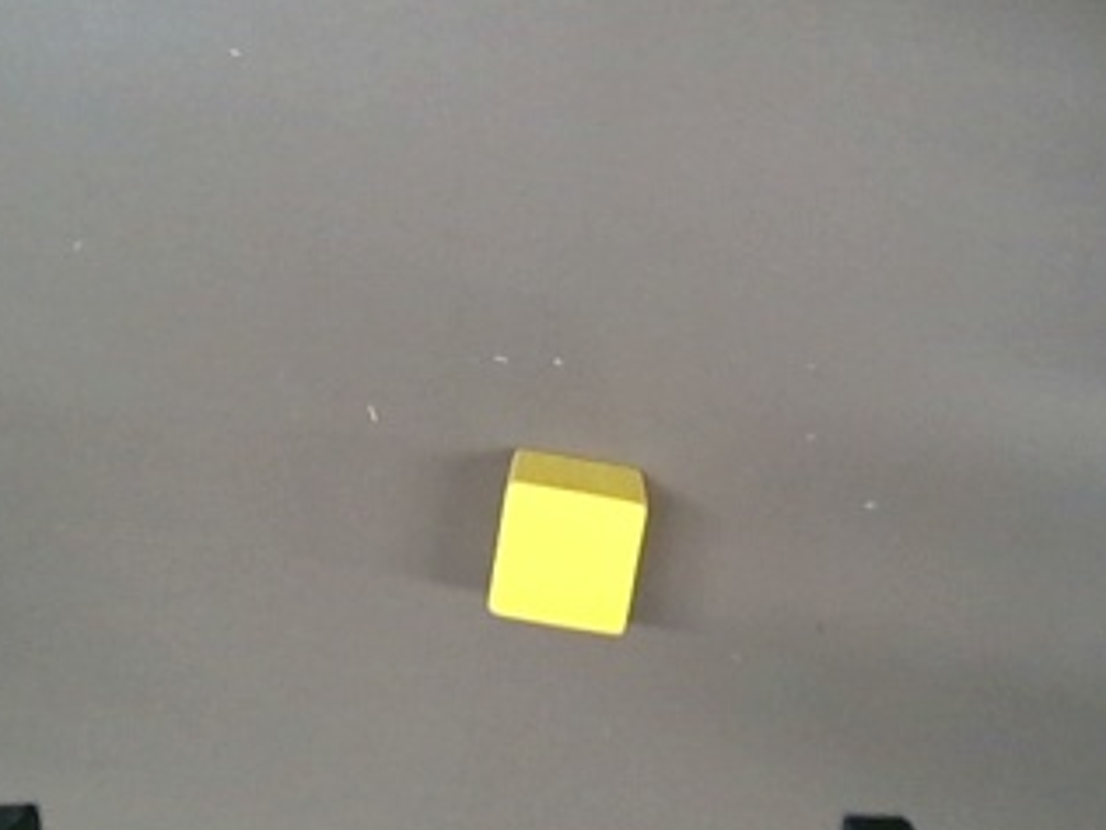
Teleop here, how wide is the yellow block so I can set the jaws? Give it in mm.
I'd say 47 millimeters.
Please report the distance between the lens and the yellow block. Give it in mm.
Around 472 millimeters.
